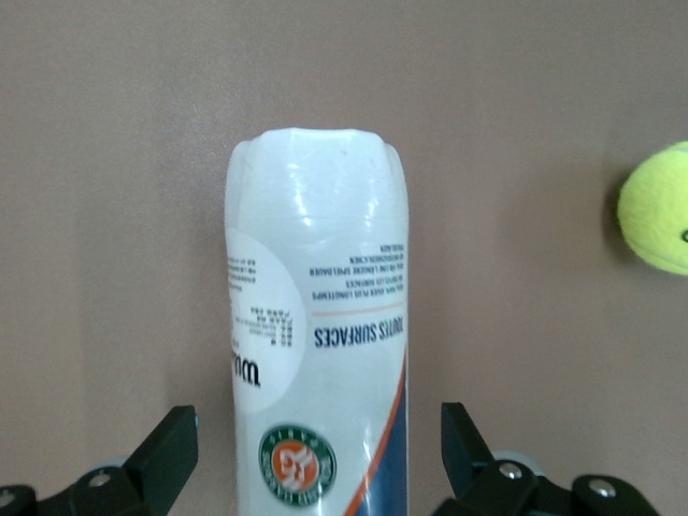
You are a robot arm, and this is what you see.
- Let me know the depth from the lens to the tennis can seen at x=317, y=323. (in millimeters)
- approximately 141 mm
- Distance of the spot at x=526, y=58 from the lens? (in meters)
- approximately 0.223 m
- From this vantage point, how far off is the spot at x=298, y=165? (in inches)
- approximately 5.6 in
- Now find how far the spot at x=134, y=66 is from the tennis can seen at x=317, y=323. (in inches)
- approximately 6.0 in
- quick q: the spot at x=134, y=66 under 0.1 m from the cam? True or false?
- false
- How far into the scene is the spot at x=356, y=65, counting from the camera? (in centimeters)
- approximately 20.9 cm
